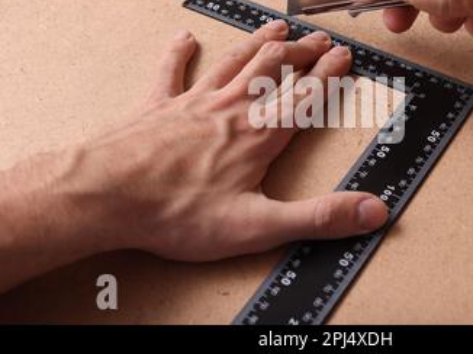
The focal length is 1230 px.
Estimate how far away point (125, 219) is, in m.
0.677
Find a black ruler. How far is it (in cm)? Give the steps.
Pixel: (373, 169)
Edges: (321, 322), (370, 47)
Apparent size = √((370 − 321)² + (322 − 47)²) = 279 px
Actual size ≈ 16.5 cm
Distance = focal length × actual size / apparent size = 1230 × 16.5 / 279 = 72.7 cm
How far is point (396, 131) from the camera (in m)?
0.741
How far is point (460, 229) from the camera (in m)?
0.695
